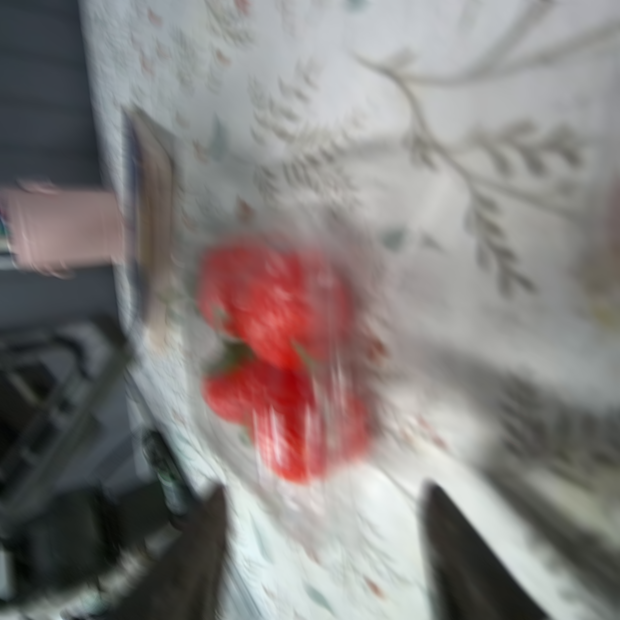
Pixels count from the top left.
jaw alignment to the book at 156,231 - 5.6 inches to the left, 0.5 inches up
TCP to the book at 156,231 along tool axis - 8.4 inches
